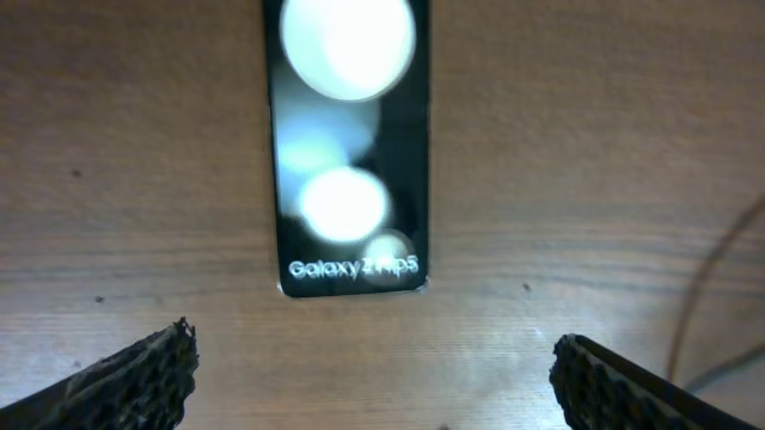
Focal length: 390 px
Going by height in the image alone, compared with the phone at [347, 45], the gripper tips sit lower.
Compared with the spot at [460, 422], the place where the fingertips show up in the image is higher.
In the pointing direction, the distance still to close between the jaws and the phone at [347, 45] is 11.2 cm.
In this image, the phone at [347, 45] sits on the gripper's left.
